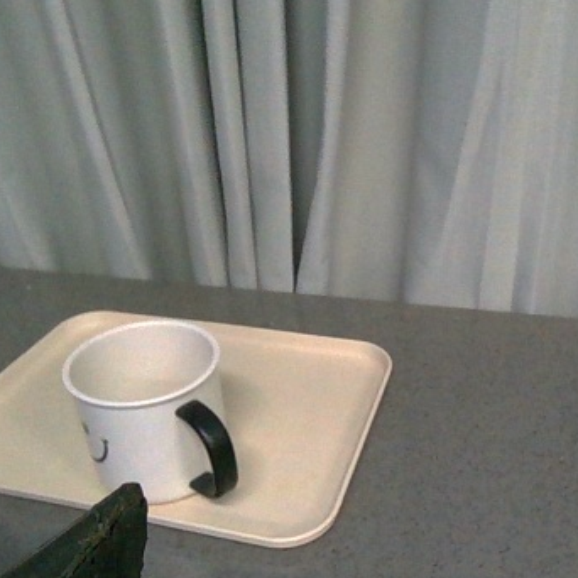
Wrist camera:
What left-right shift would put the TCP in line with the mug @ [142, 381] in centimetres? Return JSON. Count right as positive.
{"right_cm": -16.4}

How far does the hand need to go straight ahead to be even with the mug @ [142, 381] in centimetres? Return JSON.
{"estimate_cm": 31.1}

